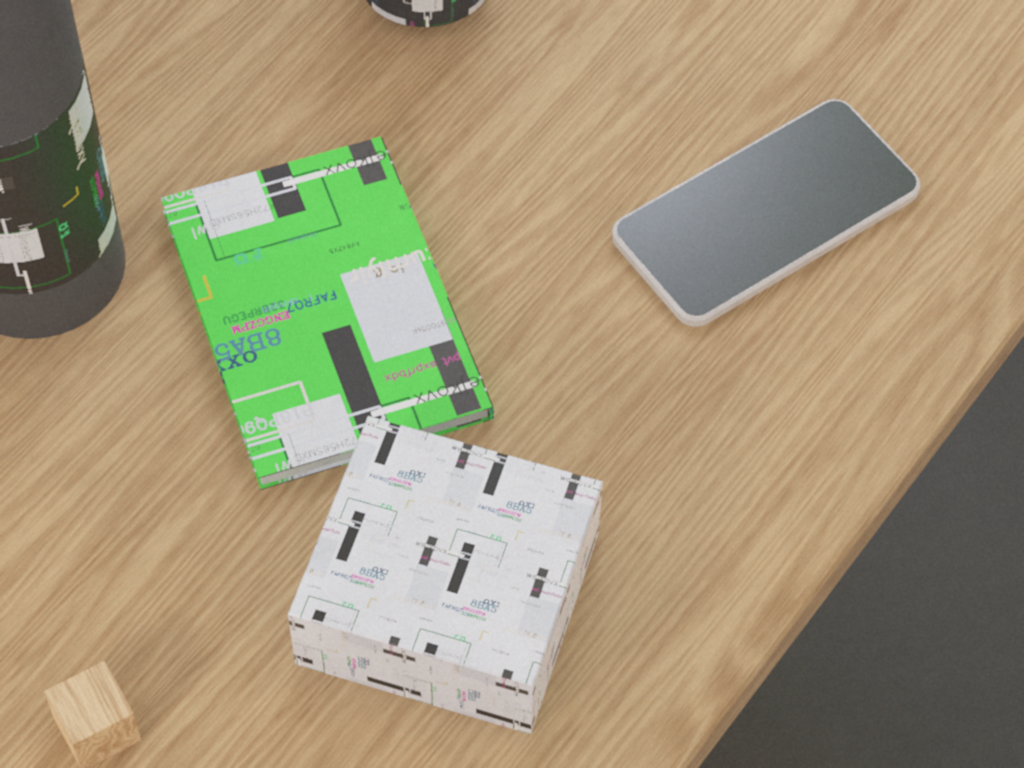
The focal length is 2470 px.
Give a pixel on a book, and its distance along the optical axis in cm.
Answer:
[323, 309], 121.3 cm

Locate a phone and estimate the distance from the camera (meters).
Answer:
(765, 212), 1.251 meters

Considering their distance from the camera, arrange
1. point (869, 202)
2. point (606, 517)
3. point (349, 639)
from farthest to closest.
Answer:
point (869, 202)
point (606, 517)
point (349, 639)

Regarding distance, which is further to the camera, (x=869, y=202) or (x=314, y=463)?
(x=869, y=202)

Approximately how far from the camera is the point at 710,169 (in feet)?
4.150

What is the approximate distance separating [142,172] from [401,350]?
0.178 meters

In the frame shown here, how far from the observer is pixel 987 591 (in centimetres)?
185.0

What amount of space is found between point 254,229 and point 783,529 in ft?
0.997

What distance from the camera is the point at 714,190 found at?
1258mm

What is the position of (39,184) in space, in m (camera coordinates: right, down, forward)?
(-0.214, -0.090, 1.117)

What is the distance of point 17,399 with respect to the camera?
1199mm

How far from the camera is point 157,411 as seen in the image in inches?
47.10

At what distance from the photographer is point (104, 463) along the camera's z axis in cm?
118.1

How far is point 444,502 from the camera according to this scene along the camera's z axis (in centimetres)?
111.1

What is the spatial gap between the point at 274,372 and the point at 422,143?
16.3cm

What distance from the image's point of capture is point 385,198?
1.248 m

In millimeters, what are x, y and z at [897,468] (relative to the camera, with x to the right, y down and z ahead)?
(185, 40, 1184)

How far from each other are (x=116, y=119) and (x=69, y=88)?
19.7 centimetres
